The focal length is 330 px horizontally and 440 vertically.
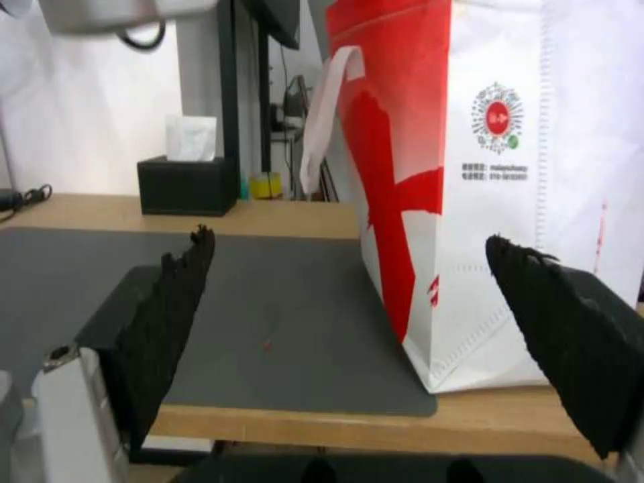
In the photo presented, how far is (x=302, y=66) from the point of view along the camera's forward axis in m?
2.767

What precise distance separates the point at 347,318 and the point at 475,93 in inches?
10.05

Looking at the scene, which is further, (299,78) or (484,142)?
(299,78)

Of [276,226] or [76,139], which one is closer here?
[276,226]

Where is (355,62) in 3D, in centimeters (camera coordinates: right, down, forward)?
(3.4, -13.7, 32.6)

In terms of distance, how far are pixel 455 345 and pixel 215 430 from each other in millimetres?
242

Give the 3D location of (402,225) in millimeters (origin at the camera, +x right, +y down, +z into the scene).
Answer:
(79, -13, 318)

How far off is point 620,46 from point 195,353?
0.467 meters

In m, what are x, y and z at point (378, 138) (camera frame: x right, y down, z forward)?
(0.057, -0.079, 0.328)

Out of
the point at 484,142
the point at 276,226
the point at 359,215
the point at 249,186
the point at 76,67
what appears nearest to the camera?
the point at 484,142

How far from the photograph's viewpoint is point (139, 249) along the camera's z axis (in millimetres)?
605

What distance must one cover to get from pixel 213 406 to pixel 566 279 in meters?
0.305

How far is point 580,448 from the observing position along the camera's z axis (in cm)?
29.7

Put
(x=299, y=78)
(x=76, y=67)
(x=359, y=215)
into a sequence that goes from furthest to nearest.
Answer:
1. (x=299, y=78)
2. (x=76, y=67)
3. (x=359, y=215)

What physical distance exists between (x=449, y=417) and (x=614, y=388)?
25.8 centimetres

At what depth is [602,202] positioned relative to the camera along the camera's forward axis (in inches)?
11.51

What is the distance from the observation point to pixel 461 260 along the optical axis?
0.978 ft

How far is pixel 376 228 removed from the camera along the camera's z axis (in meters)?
0.353

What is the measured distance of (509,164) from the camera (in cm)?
28.5

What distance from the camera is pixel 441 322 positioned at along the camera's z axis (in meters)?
0.310

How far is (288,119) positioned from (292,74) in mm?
479

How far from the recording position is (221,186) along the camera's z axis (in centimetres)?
77.7
